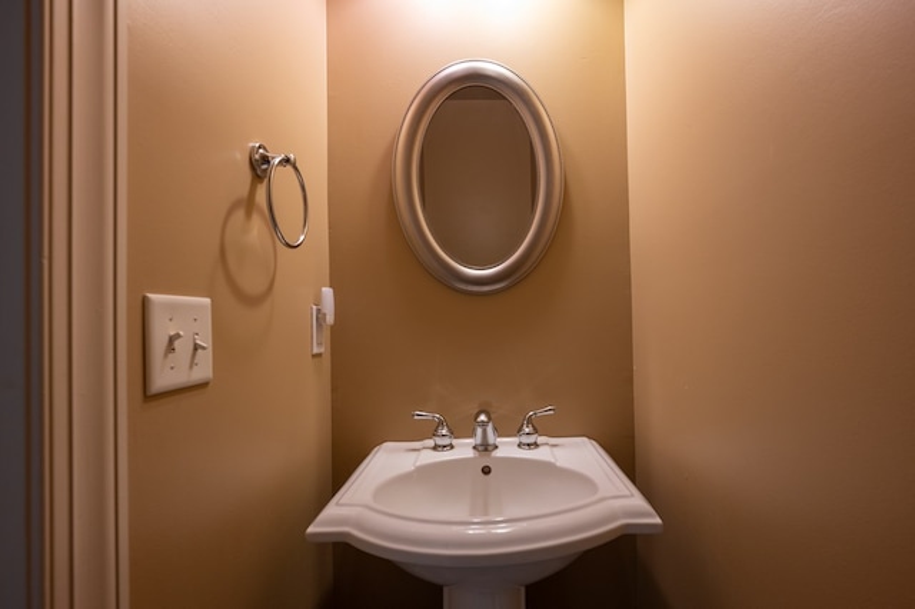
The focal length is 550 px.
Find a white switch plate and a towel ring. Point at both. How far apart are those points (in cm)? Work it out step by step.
White switch plate: pixel (177, 342), depth ≈ 71.1 cm
Towel ring: pixel (266, 172), depth ≈ 94.0 cm
Difference across the image ≈ 28.0 cm
Depth difference = 94.0 − 71.1 = 22.9 cm
Distance = √(difference across the image² + depth difference²) = √(28.0² + 22.9²) = 36.2 cm
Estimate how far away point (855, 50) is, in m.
0.666
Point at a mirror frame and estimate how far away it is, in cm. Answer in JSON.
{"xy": [413, 189], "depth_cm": 126.0}
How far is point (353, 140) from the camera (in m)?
1.284
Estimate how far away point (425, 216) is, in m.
1.270
